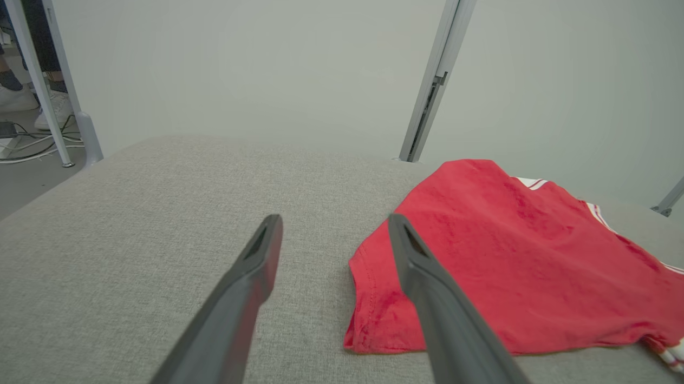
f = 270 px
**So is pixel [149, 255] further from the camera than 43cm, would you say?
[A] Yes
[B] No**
B

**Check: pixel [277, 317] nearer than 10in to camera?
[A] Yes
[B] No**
A

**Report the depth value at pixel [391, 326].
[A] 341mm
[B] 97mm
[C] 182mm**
C

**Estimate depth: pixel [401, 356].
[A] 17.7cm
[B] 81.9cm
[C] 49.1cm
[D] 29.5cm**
A

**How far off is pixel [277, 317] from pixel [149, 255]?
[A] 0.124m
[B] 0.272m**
A

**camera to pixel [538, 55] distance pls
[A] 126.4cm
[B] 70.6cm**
B

